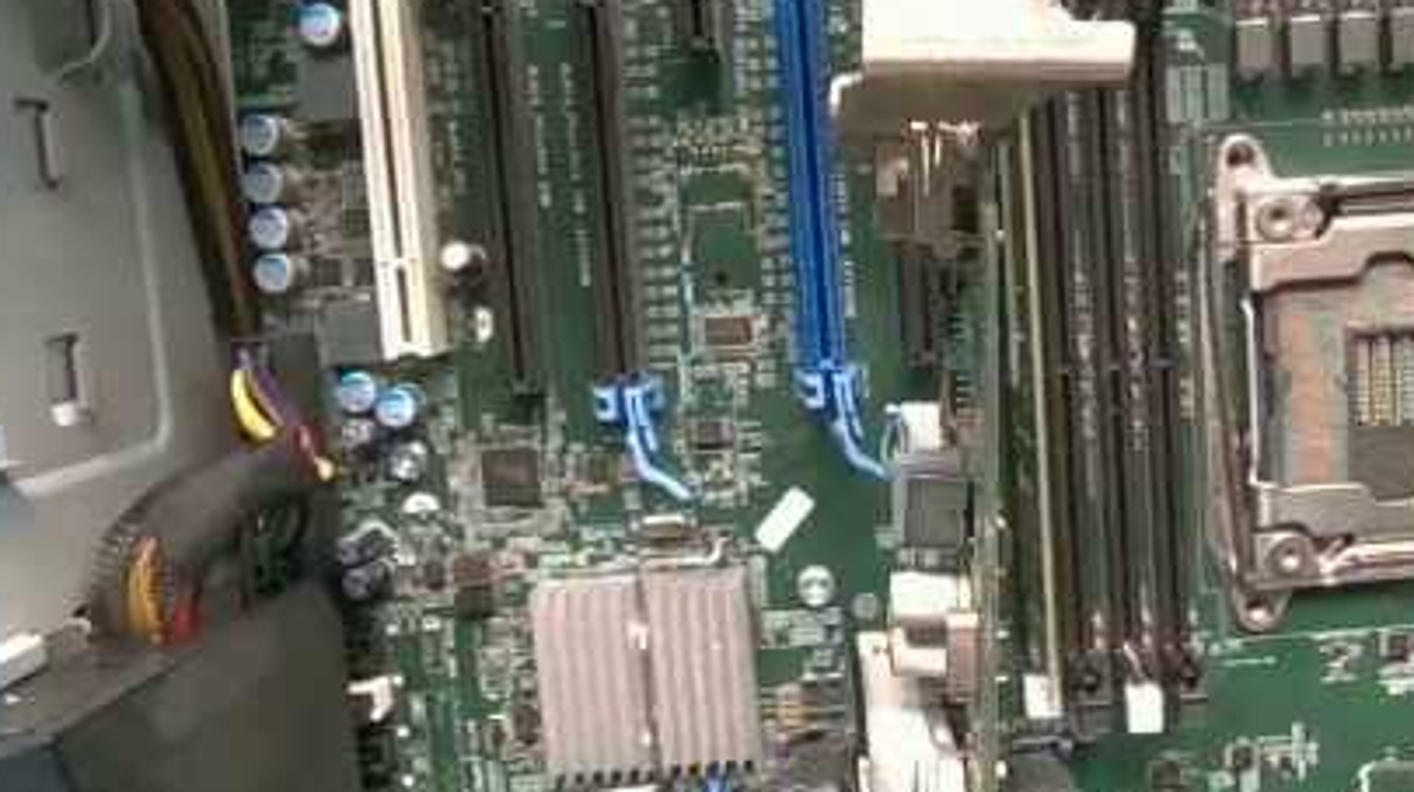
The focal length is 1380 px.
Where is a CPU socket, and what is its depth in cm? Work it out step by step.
Location: (1384, 326)
Edge pixels: (1375, 177), (1400, 580)
Span in the image = √((1400 - 1375)² + (580 - 177)²) = 404 px
True span ≈ 8.4 cm
Depth = focal length · true span / span in the image = 1380 · 8.4 / 404 = 28.7 cm
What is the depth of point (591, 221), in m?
0.274
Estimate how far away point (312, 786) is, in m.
0.244
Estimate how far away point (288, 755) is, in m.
0.235
